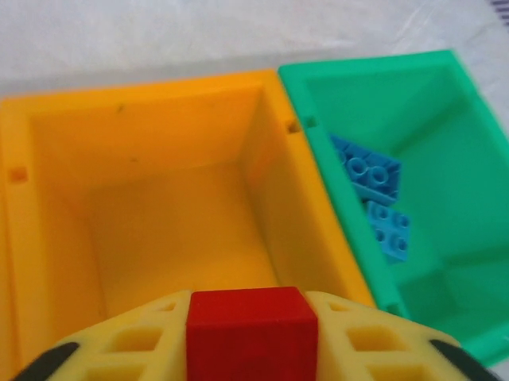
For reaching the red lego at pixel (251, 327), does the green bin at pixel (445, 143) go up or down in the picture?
down
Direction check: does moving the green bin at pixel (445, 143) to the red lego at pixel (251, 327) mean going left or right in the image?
left
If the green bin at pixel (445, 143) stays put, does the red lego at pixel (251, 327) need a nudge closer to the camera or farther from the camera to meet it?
farther
